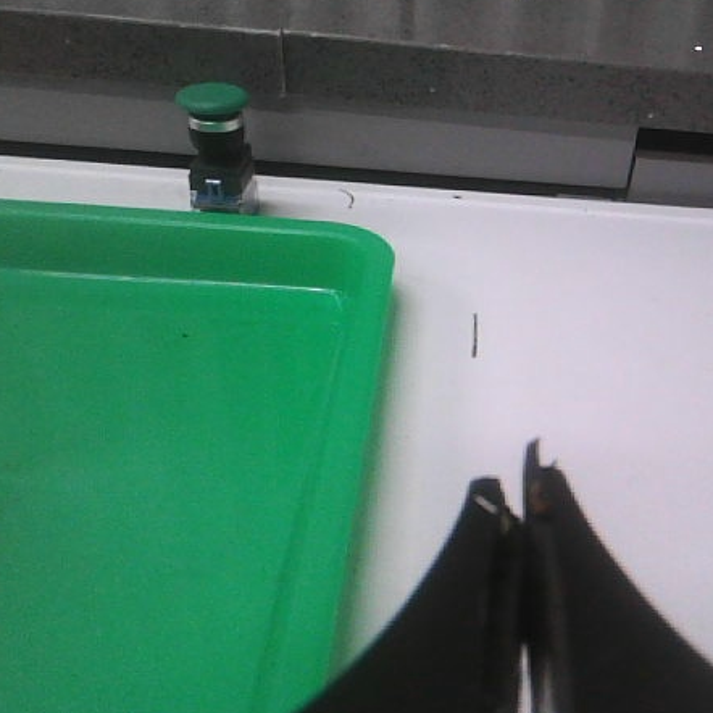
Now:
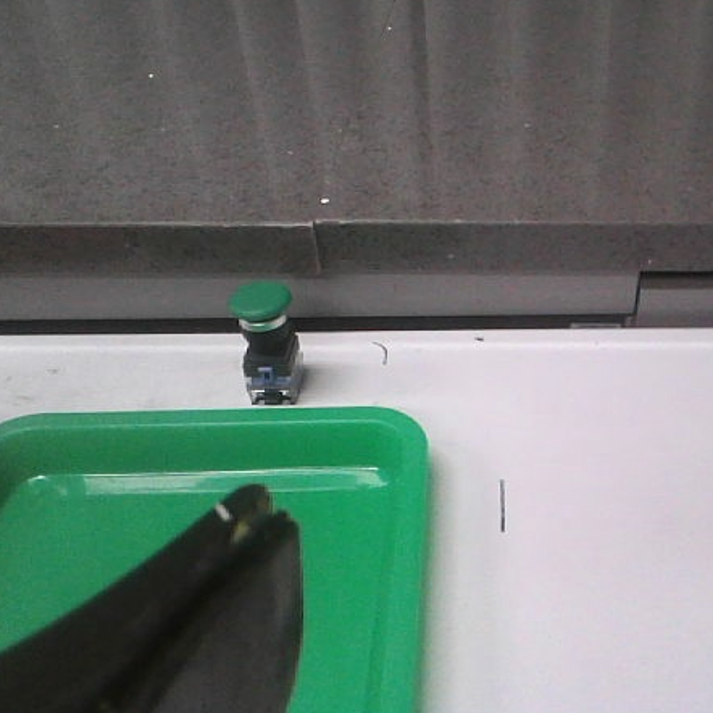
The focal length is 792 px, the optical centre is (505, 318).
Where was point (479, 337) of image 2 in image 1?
[457, 196]
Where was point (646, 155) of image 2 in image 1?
[649, 24]
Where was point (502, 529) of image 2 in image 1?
[473, 356]
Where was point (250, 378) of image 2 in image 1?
[196, 192]
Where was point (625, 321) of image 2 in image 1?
[615, 196]
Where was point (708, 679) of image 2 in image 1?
[706, 503]
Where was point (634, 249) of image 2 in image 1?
[635, 98]
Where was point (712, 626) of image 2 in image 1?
[709, 456]
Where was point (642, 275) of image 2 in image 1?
[640, 136]
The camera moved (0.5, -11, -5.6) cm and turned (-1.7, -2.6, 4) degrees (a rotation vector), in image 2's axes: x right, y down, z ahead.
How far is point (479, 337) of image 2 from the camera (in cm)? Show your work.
Match in image 1: (457, 196)
Lens distortion: small
Without the rotation = (457, 196) rotated by (1.7, 2.6, -4) degrees = (484, 175)
Disparity in y = 175 - 337 = -162 px
Pixels from centre = 175 - 318 = -143 px
Depth = (focal length × move down - pixels from centre × move ahead) / disparity = (792 × (-11) - (-143) × (-5.6)) / (-162) = (-8712 - 800.8) / (-162) = -9512.8 / (-162) = 58.7 cm
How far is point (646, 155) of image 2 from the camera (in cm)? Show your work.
Match in image 1: (649, 24)
Lens distortion: small
Without the rotation = (649, 24) rotated by (1.7, 2.6, -4) degrees = (666, -17)
Disparity in y = -17 - 155 = -172 px
Pixels from centre = -17 - 318 = -335 px
Depth = (focal length × move down - pixels from centre × move ahead) / disparity = (792 × (-11) - (-335) × (-5.6)) / (-172) = (-8712 - 1876) / (-172) = -10588 / (-172) = 61.6 cm
